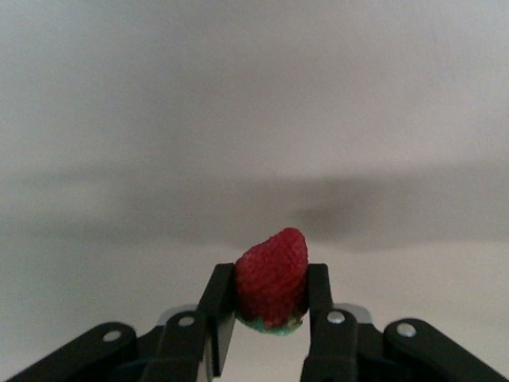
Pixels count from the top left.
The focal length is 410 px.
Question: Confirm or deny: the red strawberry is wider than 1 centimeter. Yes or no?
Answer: Yes

